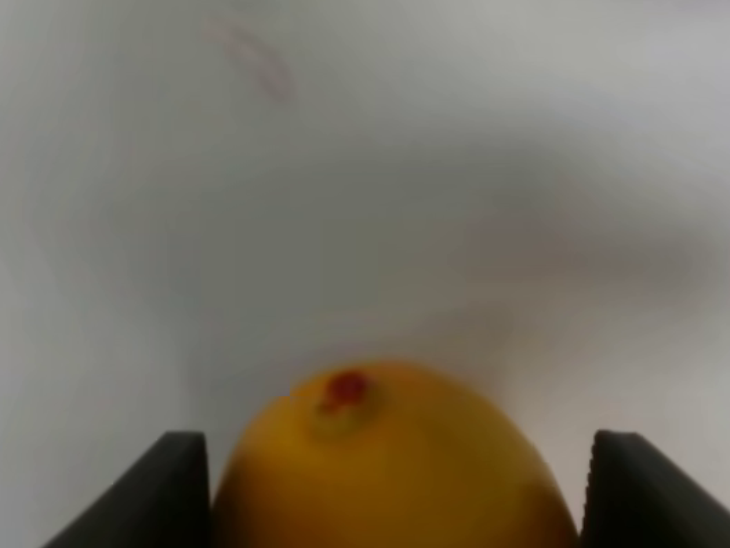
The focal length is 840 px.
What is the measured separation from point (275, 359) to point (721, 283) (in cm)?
8.4

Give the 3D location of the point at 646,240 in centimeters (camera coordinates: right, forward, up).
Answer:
(4.9, 14.6, 0.6)

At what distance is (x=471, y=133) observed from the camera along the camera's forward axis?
148mm

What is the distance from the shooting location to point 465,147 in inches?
5.86

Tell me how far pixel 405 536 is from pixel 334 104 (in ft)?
0.269

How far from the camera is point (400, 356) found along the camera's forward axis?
161mm

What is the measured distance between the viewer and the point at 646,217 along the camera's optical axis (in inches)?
5.71

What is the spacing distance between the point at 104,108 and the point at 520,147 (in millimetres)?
79

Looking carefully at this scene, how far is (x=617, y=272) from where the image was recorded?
0.148 meters

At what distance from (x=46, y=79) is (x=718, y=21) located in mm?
121

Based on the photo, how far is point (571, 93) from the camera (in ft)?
0.466

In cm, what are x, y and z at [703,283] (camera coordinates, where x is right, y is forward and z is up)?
(5.9, 14.6, -0.2)

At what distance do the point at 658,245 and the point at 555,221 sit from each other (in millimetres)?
18

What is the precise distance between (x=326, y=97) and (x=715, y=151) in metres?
0.067

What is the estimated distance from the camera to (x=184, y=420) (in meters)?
0.174

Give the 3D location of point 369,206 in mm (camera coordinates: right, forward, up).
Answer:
(1, 155, 13)

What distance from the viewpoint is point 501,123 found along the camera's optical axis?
0.479 feet

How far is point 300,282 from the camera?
0.531 ft
